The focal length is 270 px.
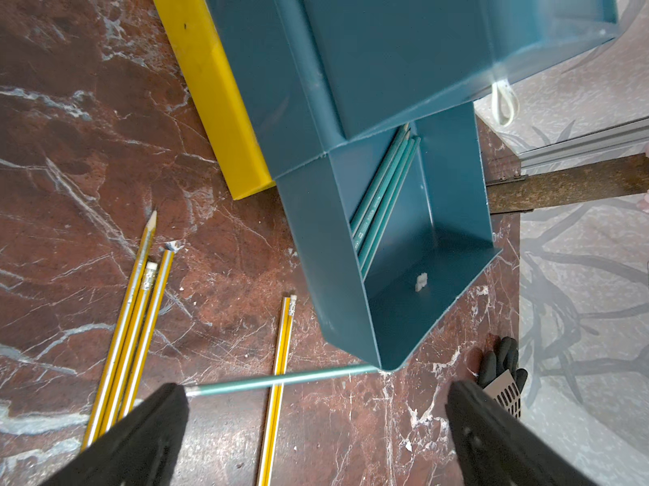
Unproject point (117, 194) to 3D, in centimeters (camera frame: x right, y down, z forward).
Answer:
(-15.2, -3.4, 19.5)

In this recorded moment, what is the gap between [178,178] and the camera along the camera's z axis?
0.723 ft

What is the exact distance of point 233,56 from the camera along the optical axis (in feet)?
0.530

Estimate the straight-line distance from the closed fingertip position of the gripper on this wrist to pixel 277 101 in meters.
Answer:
0.133

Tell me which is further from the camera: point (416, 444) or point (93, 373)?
point (416, 444)

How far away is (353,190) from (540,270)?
27.45 inches

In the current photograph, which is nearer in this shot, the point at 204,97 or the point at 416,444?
the point at 204,97

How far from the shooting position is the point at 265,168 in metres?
0.183

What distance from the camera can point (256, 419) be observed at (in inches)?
9.85

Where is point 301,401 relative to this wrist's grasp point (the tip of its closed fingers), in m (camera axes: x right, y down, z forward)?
(-0.021, 0.103, 0.185)

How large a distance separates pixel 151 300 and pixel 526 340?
0.818m

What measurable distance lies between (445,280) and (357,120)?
17.2 cm

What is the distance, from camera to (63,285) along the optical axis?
17.5 centimetres

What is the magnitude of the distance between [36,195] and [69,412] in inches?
5.27

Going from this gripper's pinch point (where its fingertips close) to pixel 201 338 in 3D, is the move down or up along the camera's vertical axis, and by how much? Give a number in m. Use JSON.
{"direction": "down", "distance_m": 0.025}

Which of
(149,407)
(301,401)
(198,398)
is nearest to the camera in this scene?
(149,407)

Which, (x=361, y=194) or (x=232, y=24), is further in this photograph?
(x=361, y=194)

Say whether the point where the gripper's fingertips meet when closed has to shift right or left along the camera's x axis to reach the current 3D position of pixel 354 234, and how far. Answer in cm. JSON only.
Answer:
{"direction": "right", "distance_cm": 2.7}

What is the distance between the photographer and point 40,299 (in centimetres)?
16.8

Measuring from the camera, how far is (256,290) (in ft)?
0.844

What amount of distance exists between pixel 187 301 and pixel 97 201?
0.306 ft

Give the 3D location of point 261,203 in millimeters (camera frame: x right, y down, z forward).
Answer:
(-62, -36, 265)

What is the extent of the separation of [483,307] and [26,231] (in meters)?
0.638

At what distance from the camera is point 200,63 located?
18.8 centimetres

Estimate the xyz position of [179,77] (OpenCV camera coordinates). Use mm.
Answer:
(-122, -130, 225)

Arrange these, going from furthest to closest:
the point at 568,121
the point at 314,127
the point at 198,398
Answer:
the point at 568,121, the point at 198,398, the point at 314,127

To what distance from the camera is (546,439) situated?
63.0 centimetres
